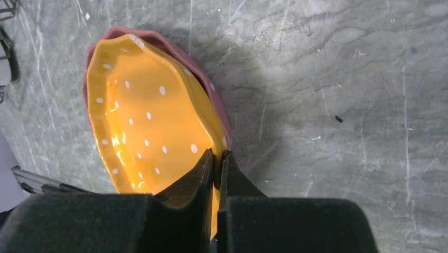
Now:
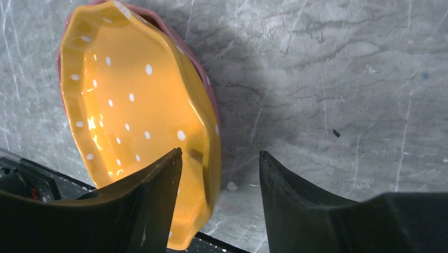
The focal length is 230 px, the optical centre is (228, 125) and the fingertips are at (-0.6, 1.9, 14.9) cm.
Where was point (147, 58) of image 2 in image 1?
[159, 81]
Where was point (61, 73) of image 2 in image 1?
[87, 97]
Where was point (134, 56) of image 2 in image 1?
[149, 79]
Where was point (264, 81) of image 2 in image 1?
[264, 80]
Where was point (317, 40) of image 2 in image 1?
[305, 34]
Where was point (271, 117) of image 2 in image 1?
[275, 112]
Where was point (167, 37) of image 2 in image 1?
[174, 62]
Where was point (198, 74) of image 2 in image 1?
[204, 88]
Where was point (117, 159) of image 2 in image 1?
[139, 172]
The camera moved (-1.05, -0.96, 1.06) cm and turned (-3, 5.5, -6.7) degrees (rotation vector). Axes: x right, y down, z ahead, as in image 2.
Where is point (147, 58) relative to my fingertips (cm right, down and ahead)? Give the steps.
In image 1: (159, 81)
Lens distortion: small
Without the rotation = (159, 81) rotated by (3, -5.5, 6.7) degrees = (140, 57)
Parallax in x = 140 − 147 = -7 px, too small to triangulate
Depth by eye ≈ 15.8 cm
Right of the camera = (x − centre x) × depth ÷ focal length = (147 − 228) × 15.8 ÷ 230 = -5.6 cm
Down from the camera = (y − centre y) × depth ÷ focal length = (58 − 125) × 15.8 ÷ 230 = -4.6 cm
Offset = (right, down, depth) − fingertips = (-5.6, -4.6, 15.8) − (-0.6, 1.9, 14.9) = (-5.0, -6.5, 0.9) cm
Is that point where the fingertips would close? no
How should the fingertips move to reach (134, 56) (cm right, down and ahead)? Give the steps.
In image 1: (149, 79)
Lens distortion: small
Without the rotation = (149, 79) rotated by (3, -5.5, 6.7) degrees = (129, 54)
Parallax in x = 129 − 134 = -5 px, too small to triangulate
Depth by eye ≈ 16.5 cm
Right of the camera = (x − centre x) × depth ÷ focal length = (134 − 228) × 16.5 ÷ 230 = -6.7 cm
Down from the camera = (y − centre y) × depth ÷ focal length = (56 − 125) × 16.5 ÷ 230 = -5.0 cm
Offset = (right, down, depth) − fingertips = (-6.7, -5.0, 16.5) − (-0.6, 1.9, 14.9) = (-6.1, -6.9, 1.6) cm
Is that point where the fingertips would close? no
